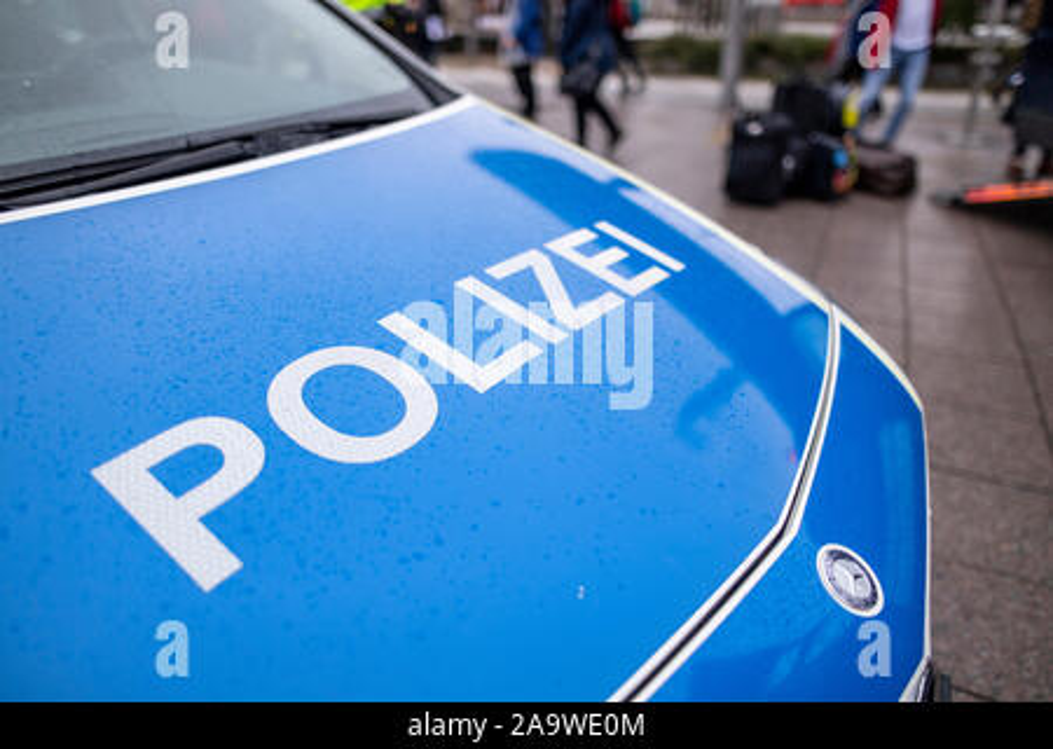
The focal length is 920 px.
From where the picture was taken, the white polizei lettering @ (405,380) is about one hundred six centimetres away.
